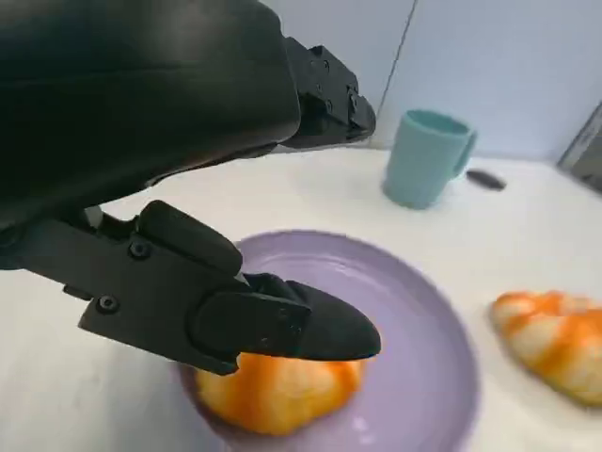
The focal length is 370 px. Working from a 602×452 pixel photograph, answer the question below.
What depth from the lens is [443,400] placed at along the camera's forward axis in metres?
0.245

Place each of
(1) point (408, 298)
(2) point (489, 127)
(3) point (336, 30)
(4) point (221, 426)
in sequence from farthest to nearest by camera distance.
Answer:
(2) point (489, 127)
(3) point (336, 30)
(1) point (408, 298)
(4) point (221, 426)

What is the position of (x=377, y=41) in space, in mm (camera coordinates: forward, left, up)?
(481, -93, 243)

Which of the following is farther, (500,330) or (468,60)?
(468,60)

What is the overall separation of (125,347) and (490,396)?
0.871ft

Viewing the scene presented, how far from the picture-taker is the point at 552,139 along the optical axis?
28.22 inches

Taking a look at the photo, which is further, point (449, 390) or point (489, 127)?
point (489, 127)

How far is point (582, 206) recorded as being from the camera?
624 millimetres

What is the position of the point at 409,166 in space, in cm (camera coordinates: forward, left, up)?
(46.2, -12.9, 7.7)

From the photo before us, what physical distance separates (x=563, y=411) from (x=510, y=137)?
543 millimetres

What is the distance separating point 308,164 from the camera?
1.782 feet

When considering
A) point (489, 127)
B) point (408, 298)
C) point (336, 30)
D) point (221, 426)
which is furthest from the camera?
point (489, 127)

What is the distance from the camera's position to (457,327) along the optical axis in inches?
11.11

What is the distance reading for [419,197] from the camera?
482 millimetres

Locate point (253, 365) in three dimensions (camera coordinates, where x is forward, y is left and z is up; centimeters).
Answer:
(21.0, 3.0, -7.9)

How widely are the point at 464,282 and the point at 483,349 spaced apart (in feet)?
0.286

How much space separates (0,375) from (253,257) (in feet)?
0.588

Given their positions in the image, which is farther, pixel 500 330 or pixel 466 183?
pixel 466 183

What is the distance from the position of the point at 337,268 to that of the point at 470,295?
0.468 ft

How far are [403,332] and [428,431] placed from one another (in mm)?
80

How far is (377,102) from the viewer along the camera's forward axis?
1.790ft

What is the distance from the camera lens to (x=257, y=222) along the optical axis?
0.399m

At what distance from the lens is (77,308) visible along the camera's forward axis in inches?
10.45
